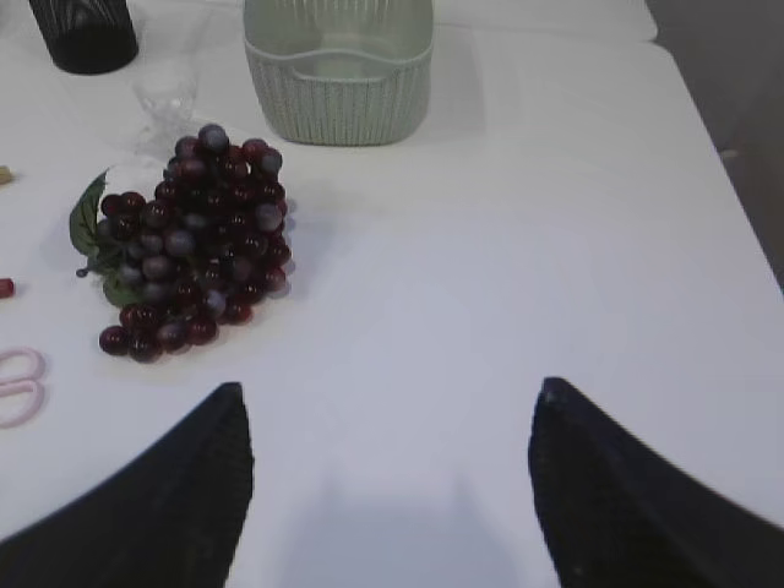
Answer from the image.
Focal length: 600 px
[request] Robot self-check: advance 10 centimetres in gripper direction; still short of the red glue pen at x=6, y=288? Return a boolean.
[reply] True
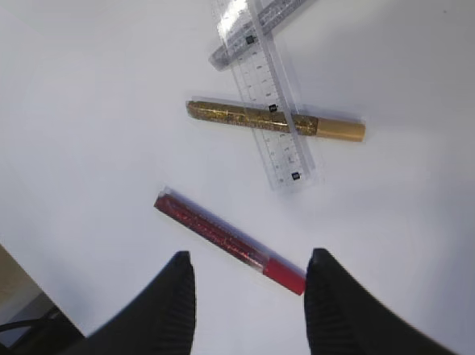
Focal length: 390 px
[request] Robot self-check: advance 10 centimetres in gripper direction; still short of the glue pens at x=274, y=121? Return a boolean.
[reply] True
